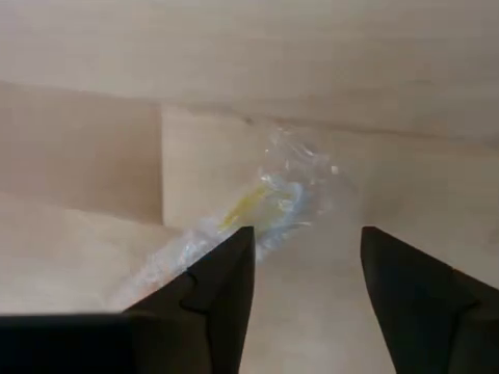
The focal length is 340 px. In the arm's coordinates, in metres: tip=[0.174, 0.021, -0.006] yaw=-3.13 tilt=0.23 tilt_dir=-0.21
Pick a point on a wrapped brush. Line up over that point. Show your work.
Wrapped brush: at (251, 212)
Spot straight below the gripper: (316, 230)
Error right in the image ≈ -0.023 m
Error up in the image ≈ 0.004 m
Image right, in the arm's axes = (cos(yaw), sin(yaw)) = (cos(-3.13), sin(-3.13)) = (-1.000, -0.012)
Image up, in the arm's axes = (-sin(yaw), cos(yaw)) = (0.012, -1.000)
Move = error right · image right + error up · image up = -0.023 · (-1.000, -0.012) + 0.004 · (0.012, -1.000) = (0.023, -0.004) m
Target = tip + move = (0.174, 0.021) + (0.023, -0.004) = (0.197, 0.017) m
Distance to move = √(0.023² + (-0.004)²) = 0.023 m
Lined up before the move (within 0.02 m)? 0.023 ≥ 0.02, so no
